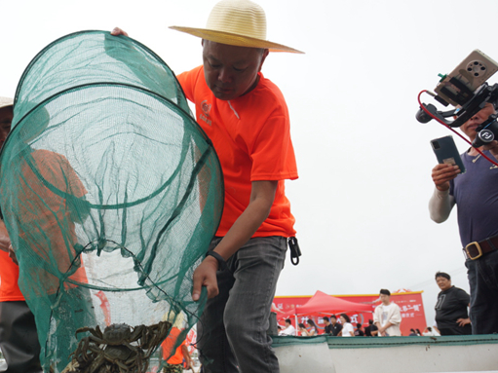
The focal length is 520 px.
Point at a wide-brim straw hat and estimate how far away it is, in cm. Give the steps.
Position in the image: (237, 26)
Edge pixels: (169, 26), (304, 53)
Span in pixels = √((304 − 169)² + (53 − 26)²) = 138 px
True span ≈ 41.1 cm
Depth = focal length × true span ÷ span in pixels = 520 × 41.1 ÷ 138 = 154.9 cm
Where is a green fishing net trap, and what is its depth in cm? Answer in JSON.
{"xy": [107, 209], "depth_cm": 133.3}
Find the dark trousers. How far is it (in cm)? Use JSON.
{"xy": [248, 328], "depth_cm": 155.2}
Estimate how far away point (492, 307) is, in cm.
211.2
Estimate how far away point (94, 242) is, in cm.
135.1
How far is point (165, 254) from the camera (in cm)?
139.9
